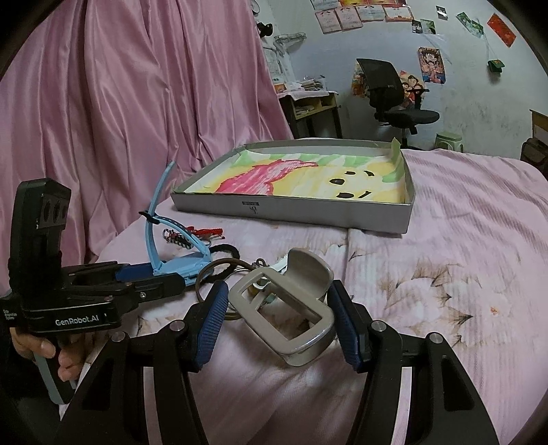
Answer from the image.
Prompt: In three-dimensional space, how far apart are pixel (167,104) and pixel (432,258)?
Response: approx. 81.5 cm

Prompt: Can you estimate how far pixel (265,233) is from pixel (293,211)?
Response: approx. 4.1 cm

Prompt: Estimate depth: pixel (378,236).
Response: approx. 20.0 cm

